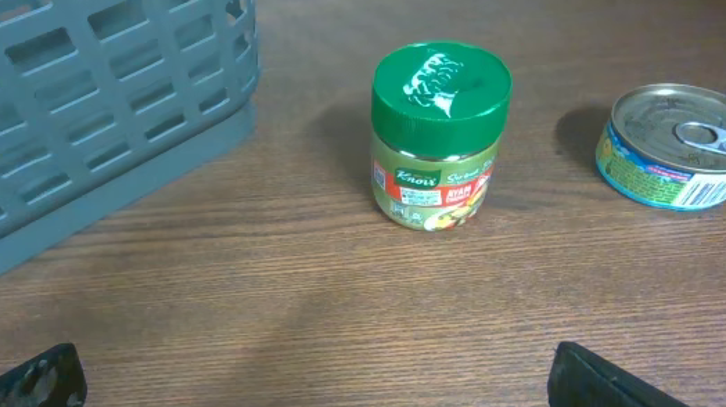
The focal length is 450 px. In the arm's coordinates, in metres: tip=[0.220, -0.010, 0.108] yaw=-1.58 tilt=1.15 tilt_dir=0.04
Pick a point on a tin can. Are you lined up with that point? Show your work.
Tin can: at (682, 146)
Spot straight below the gripper: below the picture
Error right in the picture ≈ 0.191 m
Error up in the picture ≈ 0.152 m
Picture right, in the arm's axes = (cos(yaw), sin(yaw)) = (cos(-1.58), sin(-1.58)) = (-0.009, -1.000)
Picture up, in the arm's axes = (-sin(yaw), cos(yaw)) = (1.000, -0.009)
Move = error right × picture right + error up × picture up = 0.191 × (-0.009, -1.000) + 0.152 × (1.000, -0.009) = (0.150, -0.192) m
Target = tip + move = (0.220, -0.010) + (0.150, -0.192) = (0.370, -0.202) m
Length of the move = √(0.150² + (-0.192)²) = 0.244 m
Lined up (within 0.02 m)? 0.244 ≥ 0.02, so no
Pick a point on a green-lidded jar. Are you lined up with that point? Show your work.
Green-lidded jar: at (442, 80)
Spot straight below the gripper: below the picture
Error right in the picture ≈ 0.054 m
Error up in the picture ≈ 0.152 m
Picture right, in the arm's axes = (cos(yaw), sin(yaw)) = (cos(-1.58), sin(-1.58)) = (-0.009, -1.000)
Picture up, in the arm's axes = (-sin(yaw), cos(yaw)) = (1.000, -0.009)
Move = error right × picture right + error up × picture up = 0.054 × (-0.009, -1.000) + 0.152 × (1.000, -0.009) = (0.152, -0.055) m
Target = tip + move = (0.220, -0.010) + (0.152, -0.055) = (0.372, -0.065) m
Length of the move = √(0.152² + (-0.055)²) = 0.162 m
Lined up (within 0.02 m)? 0.162 ≥ 0.02, so no
